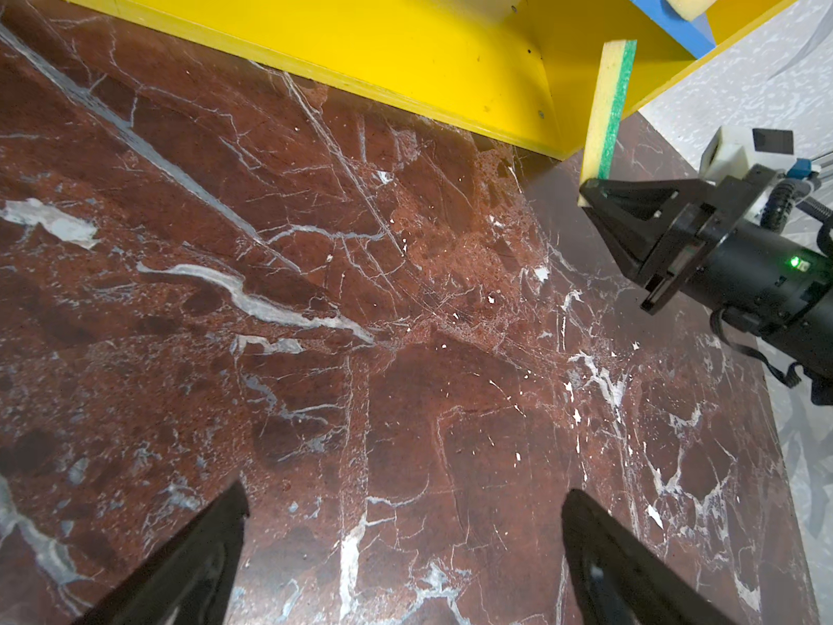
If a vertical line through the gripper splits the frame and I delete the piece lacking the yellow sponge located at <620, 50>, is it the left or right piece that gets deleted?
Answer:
left
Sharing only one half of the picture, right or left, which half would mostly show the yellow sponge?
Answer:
right
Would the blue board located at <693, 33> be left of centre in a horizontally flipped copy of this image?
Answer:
yes
